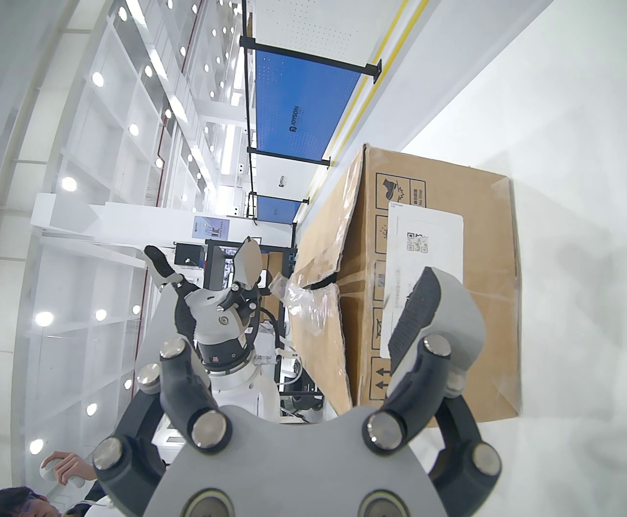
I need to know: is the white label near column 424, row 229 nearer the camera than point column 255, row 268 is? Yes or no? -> yes
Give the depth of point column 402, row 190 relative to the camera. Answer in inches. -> about 8.1in
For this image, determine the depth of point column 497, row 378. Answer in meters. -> about 0.199m
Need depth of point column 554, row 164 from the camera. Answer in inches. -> about 7.7in
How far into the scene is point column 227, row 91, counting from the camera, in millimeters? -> about 5150mm
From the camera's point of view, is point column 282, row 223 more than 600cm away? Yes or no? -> no
